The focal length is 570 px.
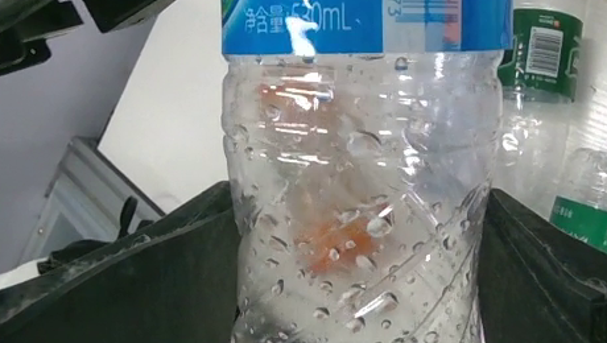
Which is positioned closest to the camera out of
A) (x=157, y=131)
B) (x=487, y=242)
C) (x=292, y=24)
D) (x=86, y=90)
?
(x=292, y=24)

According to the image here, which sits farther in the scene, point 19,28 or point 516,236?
point 19,28

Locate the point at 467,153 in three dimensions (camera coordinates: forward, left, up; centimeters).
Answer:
(10.3, -3.1, 0.3)

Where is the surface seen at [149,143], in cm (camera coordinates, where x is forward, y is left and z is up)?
(69.0, 17.7, 3.5)

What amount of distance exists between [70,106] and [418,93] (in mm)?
725

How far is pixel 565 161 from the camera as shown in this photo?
39.9 cm

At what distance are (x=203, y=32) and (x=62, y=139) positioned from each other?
253 millimetres

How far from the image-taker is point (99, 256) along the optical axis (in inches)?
3.92

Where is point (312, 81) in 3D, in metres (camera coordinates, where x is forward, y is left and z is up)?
(0.097, -0.002, 0.016)

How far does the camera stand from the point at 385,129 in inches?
3.84

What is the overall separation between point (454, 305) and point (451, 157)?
29mm

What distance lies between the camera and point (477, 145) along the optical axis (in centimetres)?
10.5

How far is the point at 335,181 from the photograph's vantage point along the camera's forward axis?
10.1 centimetres

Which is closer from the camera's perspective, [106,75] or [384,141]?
[384,141]

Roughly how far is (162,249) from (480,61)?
0.064 m

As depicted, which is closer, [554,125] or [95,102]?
[554,125]

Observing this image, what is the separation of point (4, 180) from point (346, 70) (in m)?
0.755

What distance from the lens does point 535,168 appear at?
1.250ft

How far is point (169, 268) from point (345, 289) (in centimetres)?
3.1

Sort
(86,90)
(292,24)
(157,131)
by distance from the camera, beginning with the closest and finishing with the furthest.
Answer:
(292,24) → (157,131) → (86,90)

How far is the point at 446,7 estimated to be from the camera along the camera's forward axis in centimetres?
9.3

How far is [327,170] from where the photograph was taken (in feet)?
0.330

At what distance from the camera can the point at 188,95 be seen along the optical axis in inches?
25.93
